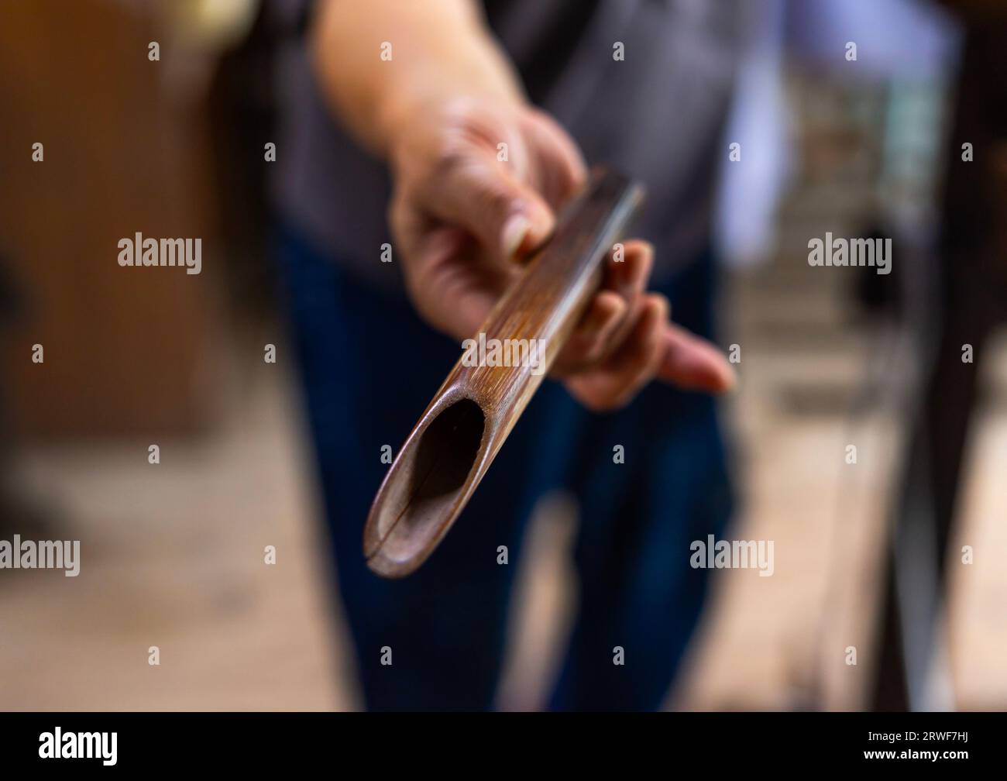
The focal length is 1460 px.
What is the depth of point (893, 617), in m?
1.192
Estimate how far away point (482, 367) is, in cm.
58.5
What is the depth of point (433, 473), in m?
0.591
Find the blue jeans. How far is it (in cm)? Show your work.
Pixel: (536, 461)
Opposite edges: (282, 275), (689, 638)
Span in the image = √((689 − 282)² + (638 − 275)²) = 545 px
Physical span ≈ 49.3 cm
Distance = focal length × physical span ÷ span in the image = 1460 × 49.3 ÷ 545 = 132.1 cm
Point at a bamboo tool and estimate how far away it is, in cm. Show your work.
Pixel: (493, 389)
Opposite edges: (372, 570), (623, 177)
Span in the image = √((623 − 372)² + (570 − 177)²) = 466 px
Physical span ≈ 19.0 cm
Distance = focal length × physical span ÷ span in the image = 1460 × 19.0 ÷ 466 = 59.5 cm
